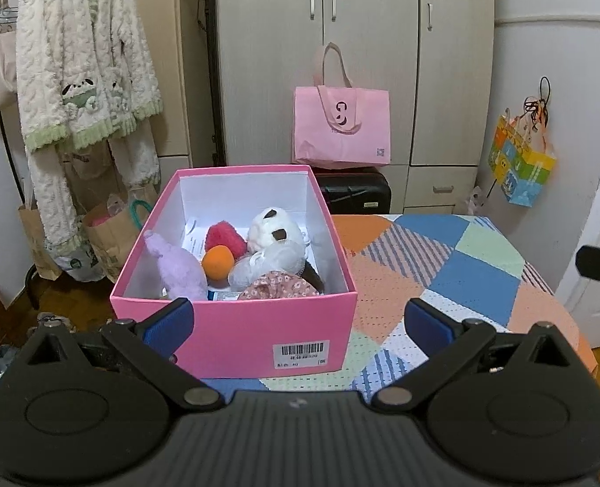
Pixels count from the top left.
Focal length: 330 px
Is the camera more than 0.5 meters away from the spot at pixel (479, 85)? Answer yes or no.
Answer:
yes
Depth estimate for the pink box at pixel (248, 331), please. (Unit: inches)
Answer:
Maybe 10.4 inches.
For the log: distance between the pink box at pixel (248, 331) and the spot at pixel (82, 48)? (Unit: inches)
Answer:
Roughly 36.5 inches.
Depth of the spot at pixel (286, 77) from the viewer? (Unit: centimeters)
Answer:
101.7 centimeters, roughly.
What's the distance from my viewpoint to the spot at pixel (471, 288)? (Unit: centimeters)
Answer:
Roughly 41.7 centimeters from the viewpoint.
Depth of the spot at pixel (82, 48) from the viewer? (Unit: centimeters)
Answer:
That's 65.4 centimeters.
